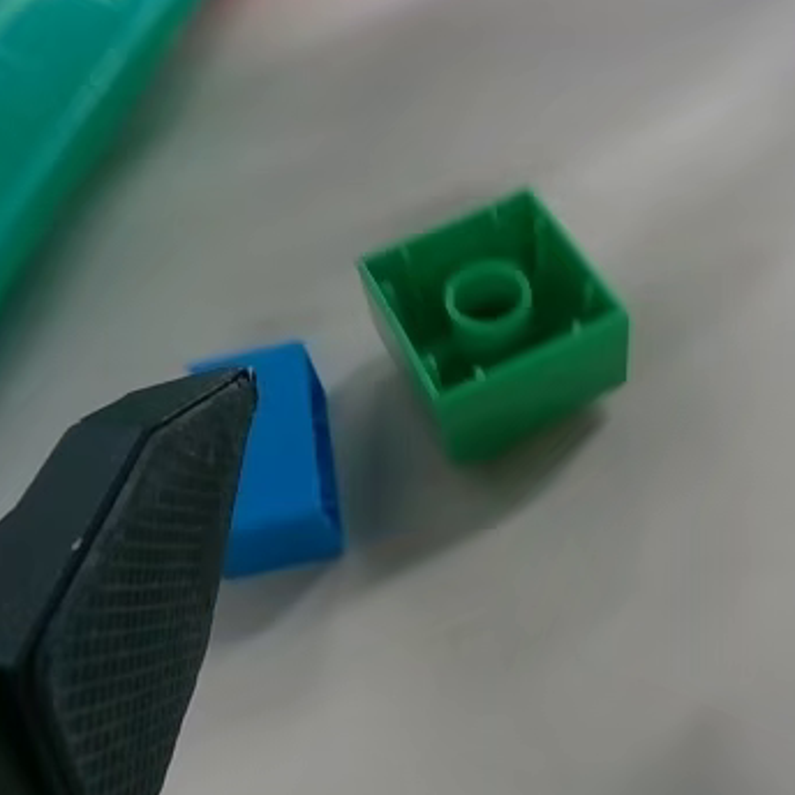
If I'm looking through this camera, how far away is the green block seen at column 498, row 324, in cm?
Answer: 15.1 centimetres
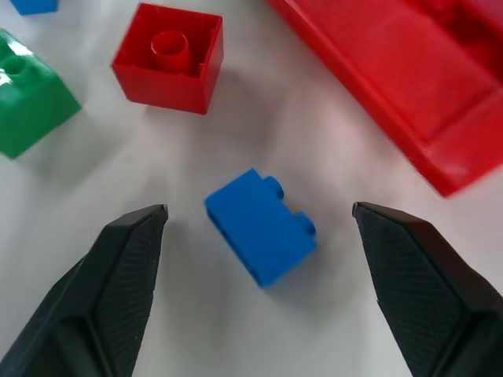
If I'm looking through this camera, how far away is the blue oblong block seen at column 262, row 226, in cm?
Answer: 9.3 centimetres
